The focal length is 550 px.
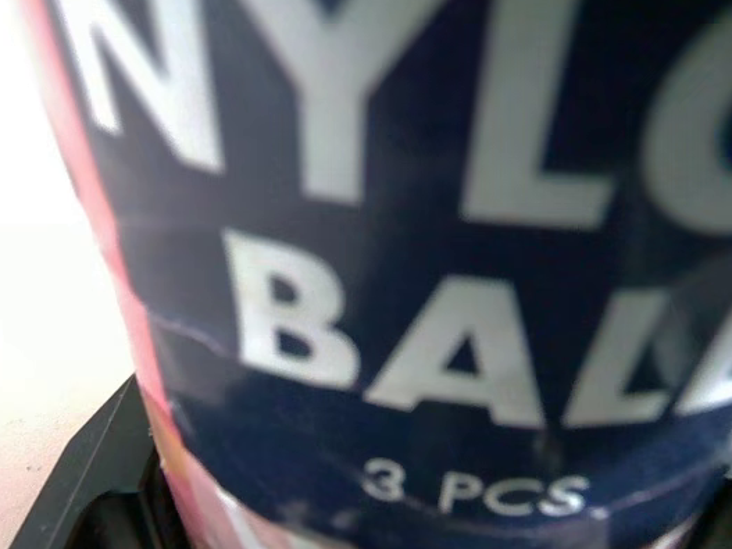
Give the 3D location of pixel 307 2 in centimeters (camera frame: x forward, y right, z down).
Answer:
(3.3, -0.4, -1.7)

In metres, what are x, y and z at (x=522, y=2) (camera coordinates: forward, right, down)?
(0.032, 0.009, -0.016)

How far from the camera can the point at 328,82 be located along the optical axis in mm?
35

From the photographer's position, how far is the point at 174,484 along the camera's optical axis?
0.201 feet

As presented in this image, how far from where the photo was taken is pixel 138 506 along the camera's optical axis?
6.0cm

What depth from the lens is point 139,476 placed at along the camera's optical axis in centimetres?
6.1

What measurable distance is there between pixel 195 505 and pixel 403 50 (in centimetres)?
5.2

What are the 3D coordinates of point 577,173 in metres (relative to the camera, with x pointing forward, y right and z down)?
(0.036, 0.014, -0.007)

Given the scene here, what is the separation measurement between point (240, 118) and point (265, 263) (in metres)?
0.011

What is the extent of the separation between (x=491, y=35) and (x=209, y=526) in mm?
57

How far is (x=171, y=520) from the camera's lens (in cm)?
6.5

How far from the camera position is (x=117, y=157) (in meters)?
0.044

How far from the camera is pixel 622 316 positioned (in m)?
0.042

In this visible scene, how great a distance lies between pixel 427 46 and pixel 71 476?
5.9 cm

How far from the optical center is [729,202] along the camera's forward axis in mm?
38

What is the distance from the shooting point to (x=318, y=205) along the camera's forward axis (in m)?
0.039

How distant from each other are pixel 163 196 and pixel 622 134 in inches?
1.34
